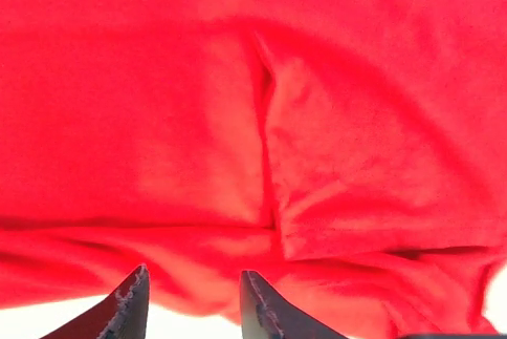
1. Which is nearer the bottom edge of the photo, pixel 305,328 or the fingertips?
pixel 305,328
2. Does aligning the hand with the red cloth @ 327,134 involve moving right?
yes
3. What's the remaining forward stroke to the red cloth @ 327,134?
9.8 centimeters
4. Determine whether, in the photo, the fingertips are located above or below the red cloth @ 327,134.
below
